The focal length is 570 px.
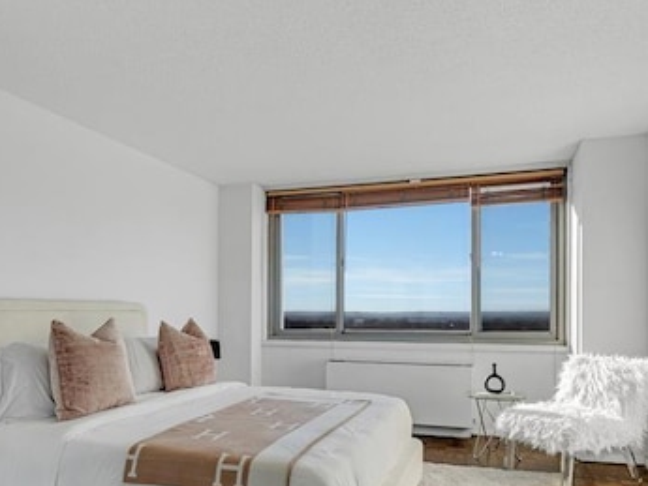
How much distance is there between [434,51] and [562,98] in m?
1.20

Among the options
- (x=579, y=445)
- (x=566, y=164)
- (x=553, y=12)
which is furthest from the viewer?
(x=566, y=164)

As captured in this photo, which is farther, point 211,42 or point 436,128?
point 436,128

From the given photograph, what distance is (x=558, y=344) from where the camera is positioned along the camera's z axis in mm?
5227

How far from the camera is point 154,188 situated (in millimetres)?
4970

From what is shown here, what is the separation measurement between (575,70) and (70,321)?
3431 mm

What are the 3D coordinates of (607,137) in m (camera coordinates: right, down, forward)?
(2.20, -0.79, 4.69)

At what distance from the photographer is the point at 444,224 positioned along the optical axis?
5.87 metres

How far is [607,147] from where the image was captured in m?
4.71

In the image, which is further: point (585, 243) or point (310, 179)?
point (310, 179)

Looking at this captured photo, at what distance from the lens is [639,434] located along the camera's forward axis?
3.81 meters

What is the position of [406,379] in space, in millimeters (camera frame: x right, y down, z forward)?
(780, 1319, 5335)

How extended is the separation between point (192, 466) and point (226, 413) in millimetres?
822

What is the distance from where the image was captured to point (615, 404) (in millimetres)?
3932

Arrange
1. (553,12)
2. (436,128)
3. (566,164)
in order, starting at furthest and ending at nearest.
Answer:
1. (566,164)
2. (436,128)
3. (553,12)

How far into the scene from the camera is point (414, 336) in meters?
5.82

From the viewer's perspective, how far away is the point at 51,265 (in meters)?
3.69

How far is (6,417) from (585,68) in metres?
3.53

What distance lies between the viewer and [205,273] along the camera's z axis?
5751mm

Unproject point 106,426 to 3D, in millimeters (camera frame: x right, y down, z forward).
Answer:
(-999, 844, 2461)

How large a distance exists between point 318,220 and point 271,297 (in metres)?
1.00

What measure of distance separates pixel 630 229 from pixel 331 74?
9.15ft

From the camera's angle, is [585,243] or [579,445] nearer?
[579,445]
